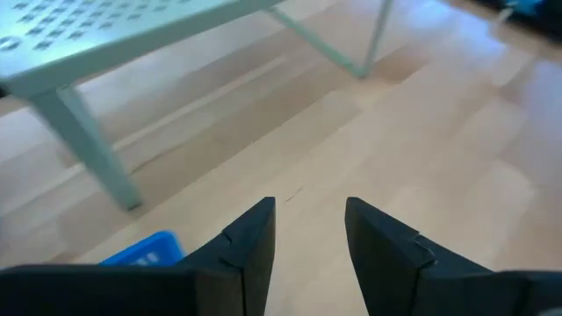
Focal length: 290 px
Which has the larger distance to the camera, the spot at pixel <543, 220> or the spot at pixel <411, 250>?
the spot at pixel <543, 220>
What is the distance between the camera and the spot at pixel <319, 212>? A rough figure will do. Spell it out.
twenty-six centimetres
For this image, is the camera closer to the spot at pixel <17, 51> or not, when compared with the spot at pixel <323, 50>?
yes
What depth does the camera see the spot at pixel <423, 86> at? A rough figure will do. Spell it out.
thirty-seven centimetres
